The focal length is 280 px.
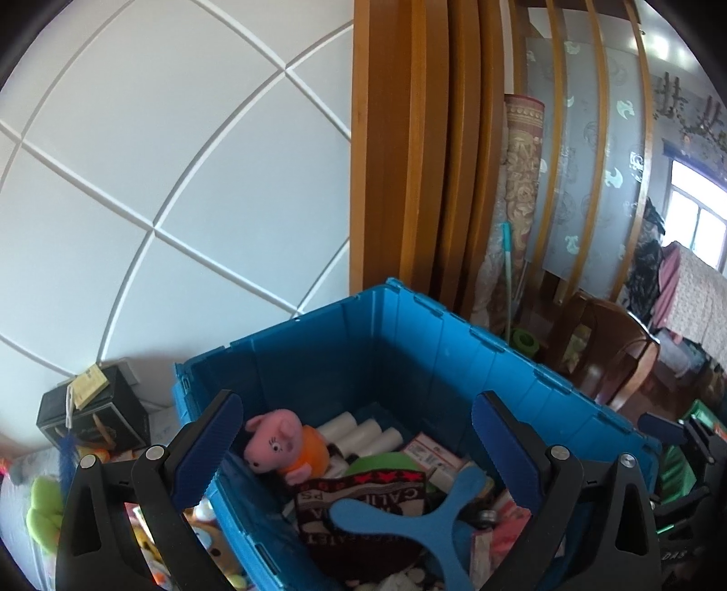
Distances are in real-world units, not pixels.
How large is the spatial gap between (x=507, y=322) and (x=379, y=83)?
101.4 cm

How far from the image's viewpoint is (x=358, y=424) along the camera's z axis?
59.5 cm

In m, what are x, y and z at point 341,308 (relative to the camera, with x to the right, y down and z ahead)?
(-0.029, -0.003, 0.477)

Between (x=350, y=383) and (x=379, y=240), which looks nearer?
(x=350, y=383)

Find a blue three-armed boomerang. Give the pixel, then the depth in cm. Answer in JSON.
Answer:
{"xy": [438, 527], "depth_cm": 30.0}

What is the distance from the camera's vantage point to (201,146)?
413 mm

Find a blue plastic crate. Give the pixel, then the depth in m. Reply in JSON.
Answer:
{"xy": [454, 346], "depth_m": 0.435}

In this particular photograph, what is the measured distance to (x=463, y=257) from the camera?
0.873 m

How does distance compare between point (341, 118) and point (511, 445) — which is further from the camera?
point (341, 118)

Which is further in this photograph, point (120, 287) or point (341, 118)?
point (341, 118)

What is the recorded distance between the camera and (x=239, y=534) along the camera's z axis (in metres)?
0.160

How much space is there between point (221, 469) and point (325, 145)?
640mm

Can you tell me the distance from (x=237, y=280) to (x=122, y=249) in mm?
280

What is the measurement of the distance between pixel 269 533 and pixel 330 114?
739 millimetres

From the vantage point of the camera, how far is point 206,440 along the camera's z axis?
0.077 m

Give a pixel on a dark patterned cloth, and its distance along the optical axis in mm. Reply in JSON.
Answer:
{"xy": [356, 546], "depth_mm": 282}

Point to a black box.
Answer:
(91, 409)

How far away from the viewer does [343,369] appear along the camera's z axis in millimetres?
534

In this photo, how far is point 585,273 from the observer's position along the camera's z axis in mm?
958

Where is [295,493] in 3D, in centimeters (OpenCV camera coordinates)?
(-10.0, 28.8, 36.8)

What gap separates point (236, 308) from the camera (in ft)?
2.056
